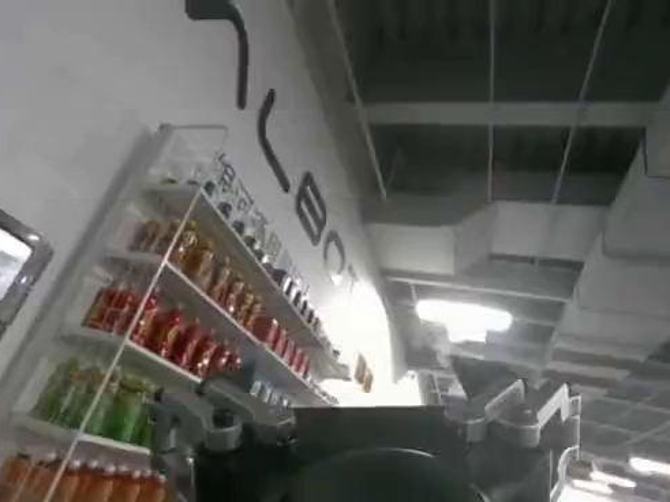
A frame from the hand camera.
**Is it the case that point 268,210 is closer to the camera than point 606,85? (yes/no)**
yes

**Point 481,229 and point 345,154: distance? I need it in m.**
They're about 1.88m apart.

**I'd like the distance from the camera to point 490,285. I need it in m.**
Estimated at 5.89m.

**Give the depth of point 345,154 relative to the camera. I need it in m.**
The depth is 4.51m.

**Give me the depth of point 449,385. I need it in m.**
About 8.00m.

**Point 481,229 is how far from the camera? I need it in m.**
Close to 5.24m.

**Point 163,74 is how far from the camera? I need it in m.**
Point 163,74 sits about 2.03m away.

